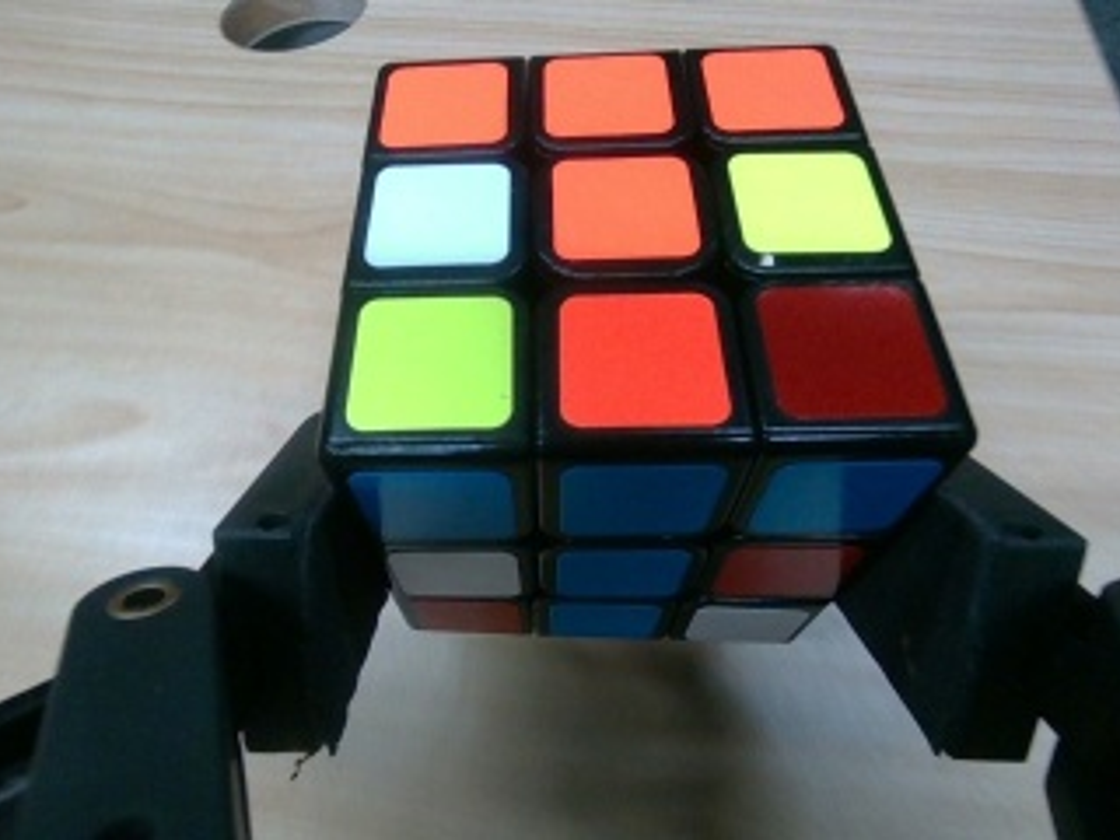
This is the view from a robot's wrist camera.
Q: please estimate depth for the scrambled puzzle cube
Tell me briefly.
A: Approximately 6.8 centimeters.
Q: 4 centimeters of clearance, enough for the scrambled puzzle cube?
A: nope
